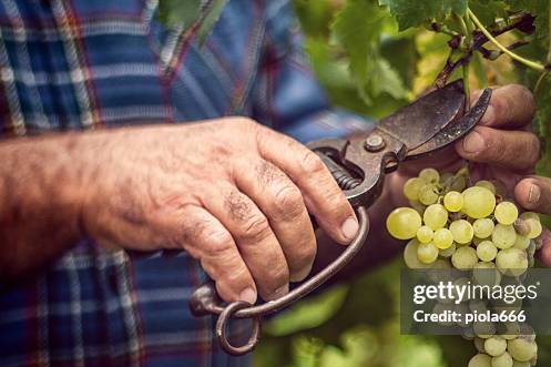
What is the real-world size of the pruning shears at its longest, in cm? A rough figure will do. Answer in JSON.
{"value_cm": 20}
